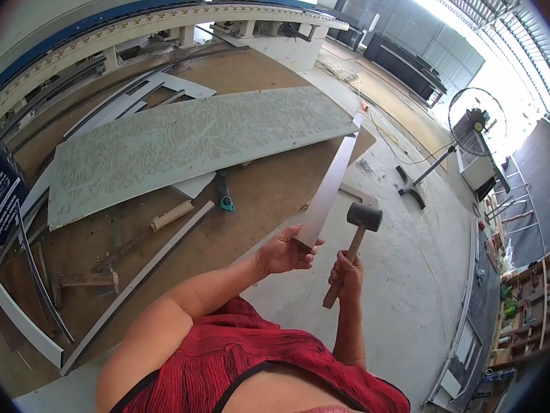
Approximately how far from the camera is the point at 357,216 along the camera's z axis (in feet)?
1.586

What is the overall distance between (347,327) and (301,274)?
0.751m

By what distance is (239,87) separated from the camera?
2.856 feet

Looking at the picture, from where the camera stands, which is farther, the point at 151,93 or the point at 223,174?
the point at 151,93

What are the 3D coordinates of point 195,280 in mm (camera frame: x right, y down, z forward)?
(-135, 128, 330)

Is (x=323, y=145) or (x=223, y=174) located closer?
(x=223, y=174)

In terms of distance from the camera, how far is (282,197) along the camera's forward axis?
2.134ft

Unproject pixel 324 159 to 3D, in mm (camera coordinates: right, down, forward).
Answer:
(187, -177, 774)

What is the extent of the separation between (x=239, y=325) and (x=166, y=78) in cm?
100.2

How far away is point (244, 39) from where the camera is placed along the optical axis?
129.3cm

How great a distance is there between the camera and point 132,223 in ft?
1.518

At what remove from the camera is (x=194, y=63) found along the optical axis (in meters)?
0.887

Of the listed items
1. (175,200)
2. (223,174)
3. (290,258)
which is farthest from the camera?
(223,174)

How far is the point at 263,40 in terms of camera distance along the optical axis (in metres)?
1.387

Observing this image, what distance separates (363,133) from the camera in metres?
0.953

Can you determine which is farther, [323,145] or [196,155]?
[323,145]

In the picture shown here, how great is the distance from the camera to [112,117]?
56.7 centimetres

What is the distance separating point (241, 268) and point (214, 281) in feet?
0.186

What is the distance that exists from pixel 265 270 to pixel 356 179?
1.446 metres

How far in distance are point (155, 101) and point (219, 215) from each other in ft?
1.853

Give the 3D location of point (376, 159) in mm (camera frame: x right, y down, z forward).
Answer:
(1020, -455, 1901)

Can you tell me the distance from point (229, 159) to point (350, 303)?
49.8 cm

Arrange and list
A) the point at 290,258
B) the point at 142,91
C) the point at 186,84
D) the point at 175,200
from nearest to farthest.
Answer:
the point at 290,258 < the point at 175,200 < the point at 142,91 < the point at 186,84
